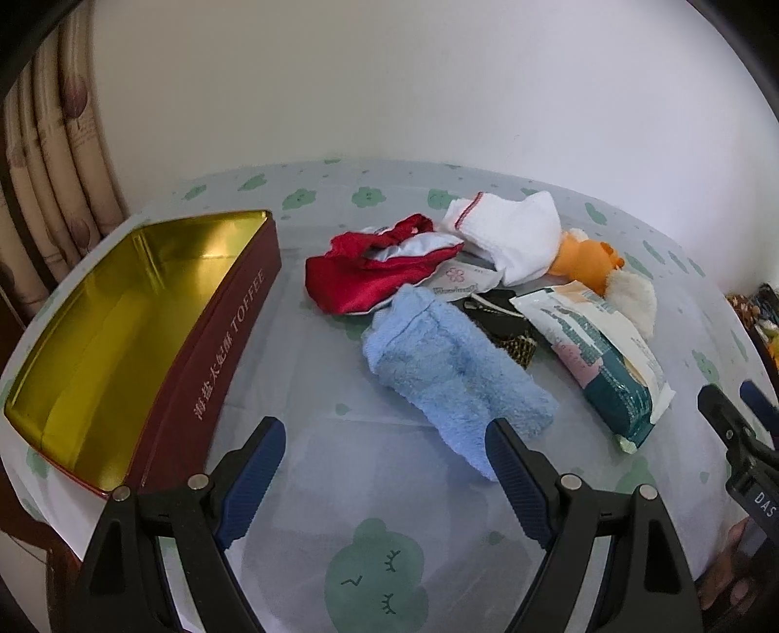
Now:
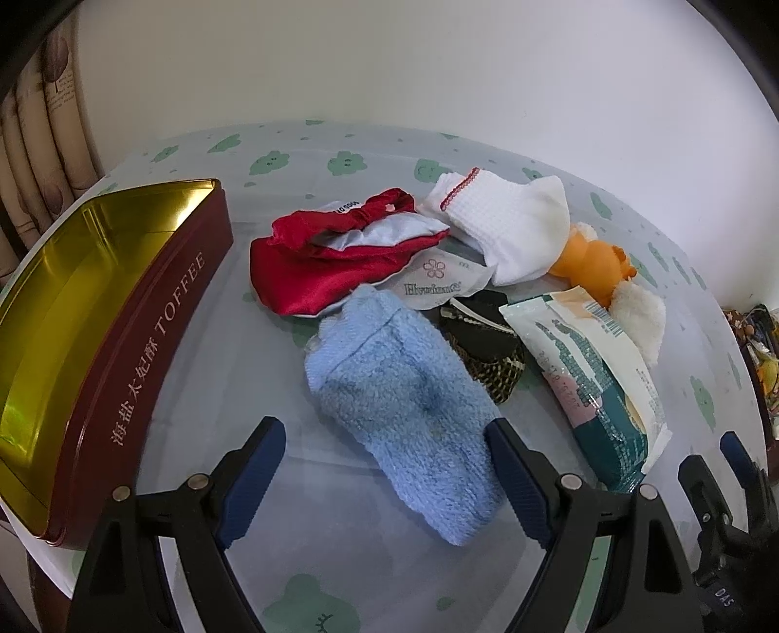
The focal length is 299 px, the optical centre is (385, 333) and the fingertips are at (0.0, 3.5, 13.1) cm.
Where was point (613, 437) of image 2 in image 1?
[617, 388]
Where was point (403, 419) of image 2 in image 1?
[444, 378]
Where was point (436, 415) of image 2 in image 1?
[469, 374]
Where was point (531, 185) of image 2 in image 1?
[527, 201]
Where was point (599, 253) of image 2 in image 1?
[589, 250]
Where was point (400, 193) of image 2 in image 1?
[421, 217]
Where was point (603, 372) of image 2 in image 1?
[602, 340]
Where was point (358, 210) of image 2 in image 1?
[390, 232]
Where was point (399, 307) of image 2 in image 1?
[434, 299]
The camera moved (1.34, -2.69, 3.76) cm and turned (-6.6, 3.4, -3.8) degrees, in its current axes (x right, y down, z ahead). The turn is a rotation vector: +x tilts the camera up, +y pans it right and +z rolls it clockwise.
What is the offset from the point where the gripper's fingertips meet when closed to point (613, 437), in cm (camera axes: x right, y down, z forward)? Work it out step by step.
In image 1: (617, 388)
Lens distortion: too large to triangulate
Depth by eye ≈ 11.3 cm
Right of the camera ≈ 11.7 cm
Down from the camera ≈ 5.3 cm
Offset = (right, down, depth) − fingertips = (11.7, 5.3, 11.3) − (0.0, 3.5, 13.1) = (11.7, 1.8, -1.8) cm
Would closing now pinch that exact spot? no
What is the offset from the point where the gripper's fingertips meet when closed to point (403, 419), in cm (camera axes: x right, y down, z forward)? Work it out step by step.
In image 1: (444, 378)
Lens distortion: small
Corrected for the turn = (444, 378) rotated by (6.6, -3.4, 3.8) degrees = (423, 346)
Disparity in y = 346 − 419 = -73 px
Pixels from centre = 346 − 333 = 13 px
Depth = (focal length × move down − pixels from centre × move ahead) / disparity = (299 × (-2.69) − 13 × 3.76) / (-73) = (-804.31 − 48.88) / (-73) = -853.19 / (-73) = 11.7 cm
Right of the camera = (x − centre x) × depth / focal length = (403 − 385) × 11.7 / 299 = 0.7 cm
Down from the camera = (y − centre y) × depth / focal length = (419 − 333) × 11.7 / 299 = 3.4 cm
Offset = (right, down, depth) − fingertips = (0.7, 3.4, 11.7) − (0.0, 3.5, 13.1) = (0.7, -0.1, -1.4) cm
Would closing now pinch that exact spot? yes
